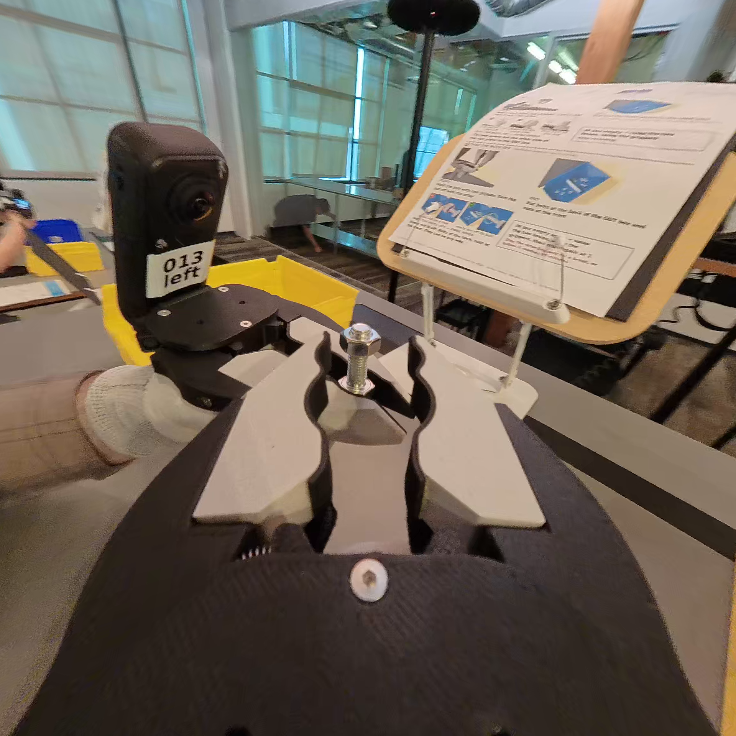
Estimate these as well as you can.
What's the straight distance from the surface at column 378, row 470 over to the surface at column 156, row 92 in metres? Tell me briefly. -> Around 5.65 m.
What's the distance from my viewpoint to the surface at column 252, row 123 in metres? Tell me briefly. -> The surface at column 252, row 123 sits about 4.41 m away.
Which has the larger depth value, the surface at column 712, row 641 or the surface at column 225, row 124? Tell me briefly. -> the surface at column 225, row 124
how about the surface at column 378, row 470, is it farther than 0.2 m from the camera
True or false? -> True
I'd like the distance from the camera to the surface at column 265, row 564. Use metres. Tell me briefly. -> The surface at column 265, row 564 sits about 0.05 m away.
Please report the distance between the lens and the surface at column 156, row 92. Use metres. Tell me briefly. -> Roughly 3.85 m from the viewpoint.
